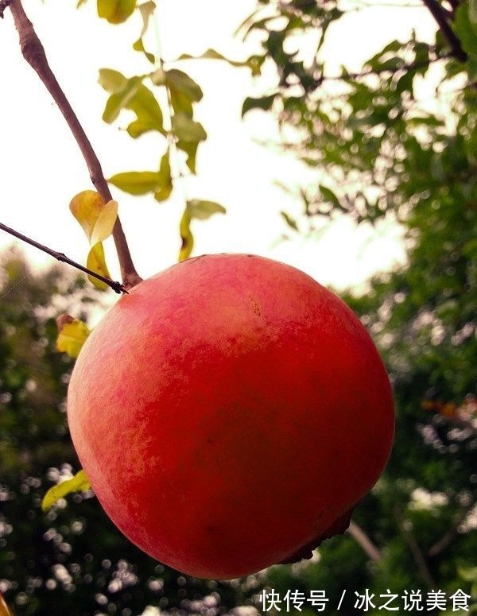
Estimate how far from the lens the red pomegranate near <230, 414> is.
0.27 m

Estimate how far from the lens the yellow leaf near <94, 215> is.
0.30 m

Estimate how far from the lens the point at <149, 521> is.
0.28 m

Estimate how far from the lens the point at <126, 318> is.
0.29 m

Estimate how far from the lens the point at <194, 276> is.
0.29 m

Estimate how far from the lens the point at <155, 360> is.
0.27 m

